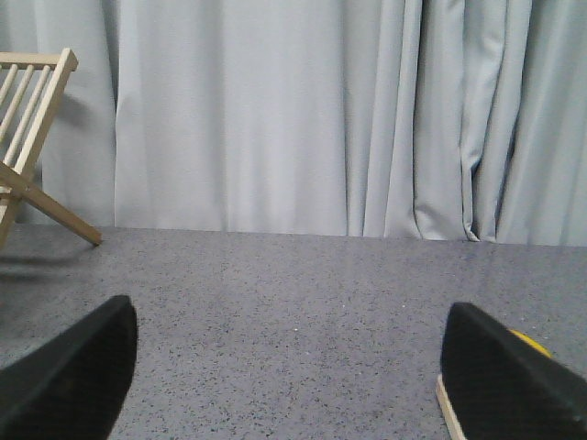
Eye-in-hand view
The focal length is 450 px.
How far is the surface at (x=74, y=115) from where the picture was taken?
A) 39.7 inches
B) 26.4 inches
B) 26.4 inches

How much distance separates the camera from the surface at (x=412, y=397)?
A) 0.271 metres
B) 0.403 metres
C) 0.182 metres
B) 0.403 metres

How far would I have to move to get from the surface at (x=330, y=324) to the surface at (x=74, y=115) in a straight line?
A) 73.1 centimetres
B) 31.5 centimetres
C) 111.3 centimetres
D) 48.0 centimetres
D) 48.0 centimetres

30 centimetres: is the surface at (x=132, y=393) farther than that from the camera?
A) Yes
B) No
A) Yes

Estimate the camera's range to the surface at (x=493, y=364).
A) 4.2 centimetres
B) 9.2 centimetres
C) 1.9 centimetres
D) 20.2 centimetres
B) 9.2 centimetres

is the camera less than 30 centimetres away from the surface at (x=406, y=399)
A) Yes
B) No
B) No

